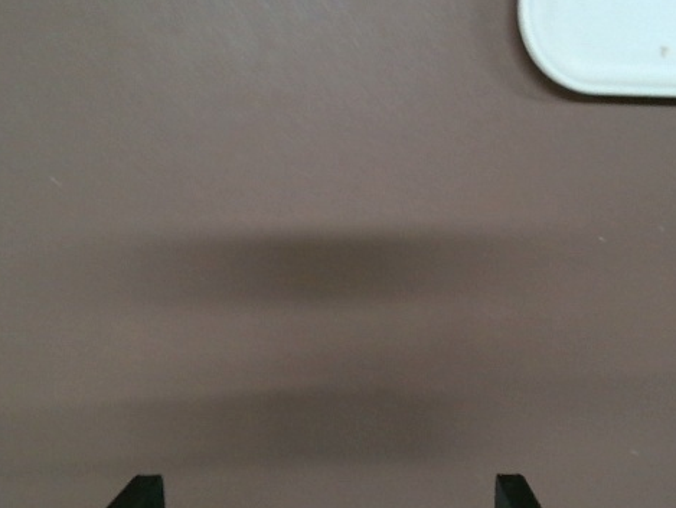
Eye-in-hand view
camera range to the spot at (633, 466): 27.1 centimetres
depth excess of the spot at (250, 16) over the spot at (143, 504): 8.5 centimetres
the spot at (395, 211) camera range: 24.0 centimetres
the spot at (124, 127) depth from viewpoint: 22.9 centimetres
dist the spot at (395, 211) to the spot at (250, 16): 9.6 centimetres
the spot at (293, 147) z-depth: 23.3 centimetres
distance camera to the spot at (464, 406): 26.0 centimetres
